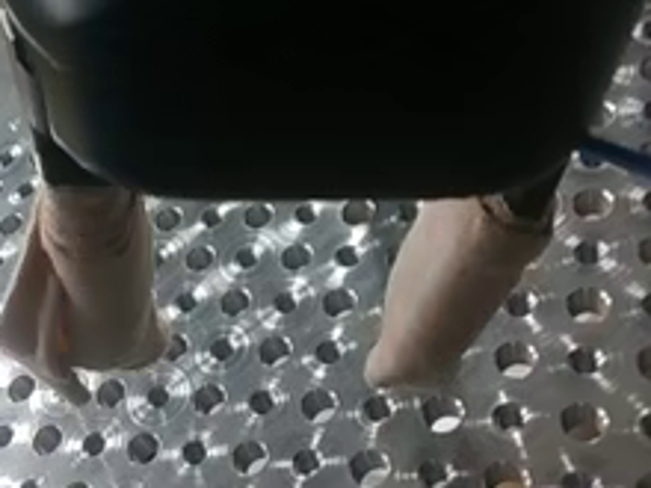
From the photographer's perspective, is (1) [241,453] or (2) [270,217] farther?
(2) [270,217]

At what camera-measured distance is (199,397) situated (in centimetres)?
22.0

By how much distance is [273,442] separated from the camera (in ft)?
0.67

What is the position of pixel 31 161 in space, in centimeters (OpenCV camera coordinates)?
(-9.8, -2.8, 29.2)

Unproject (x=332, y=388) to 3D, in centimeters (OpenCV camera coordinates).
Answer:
(0.2, 3.4, 21.0)

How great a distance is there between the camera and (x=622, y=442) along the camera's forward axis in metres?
0.19

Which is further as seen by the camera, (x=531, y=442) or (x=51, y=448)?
(x=51, y=448)

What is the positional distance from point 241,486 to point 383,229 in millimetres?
75

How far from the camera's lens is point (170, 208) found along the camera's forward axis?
260 mm

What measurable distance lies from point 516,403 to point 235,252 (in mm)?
86

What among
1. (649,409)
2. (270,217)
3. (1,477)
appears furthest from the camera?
(270,217)

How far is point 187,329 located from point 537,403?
0.291 feet

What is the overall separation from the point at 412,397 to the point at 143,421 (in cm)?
6.7

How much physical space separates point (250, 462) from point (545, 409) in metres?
0.07

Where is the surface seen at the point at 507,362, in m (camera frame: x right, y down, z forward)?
(0.040, 0.026, 0.205)

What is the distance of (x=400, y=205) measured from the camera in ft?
0.78

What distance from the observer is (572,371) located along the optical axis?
198mm

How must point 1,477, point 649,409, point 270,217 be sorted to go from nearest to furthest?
1. point 649,409
2. point 1,477
3. point 270,217

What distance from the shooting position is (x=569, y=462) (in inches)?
7.31

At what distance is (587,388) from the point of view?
194mm

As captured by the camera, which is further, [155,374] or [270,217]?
[270,217]

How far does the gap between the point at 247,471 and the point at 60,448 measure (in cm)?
5.2

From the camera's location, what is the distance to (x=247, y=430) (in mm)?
209
